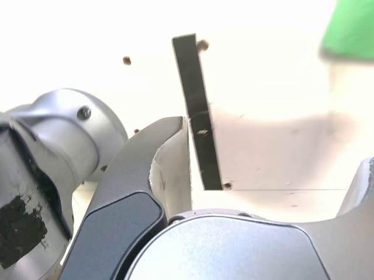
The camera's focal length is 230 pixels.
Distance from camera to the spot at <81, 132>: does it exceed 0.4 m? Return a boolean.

false

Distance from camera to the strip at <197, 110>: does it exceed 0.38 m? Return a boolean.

false

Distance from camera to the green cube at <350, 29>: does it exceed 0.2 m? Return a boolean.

false

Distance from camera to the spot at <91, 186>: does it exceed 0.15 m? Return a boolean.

true

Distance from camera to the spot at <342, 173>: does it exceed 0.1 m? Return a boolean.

true

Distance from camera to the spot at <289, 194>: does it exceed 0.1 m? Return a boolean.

true

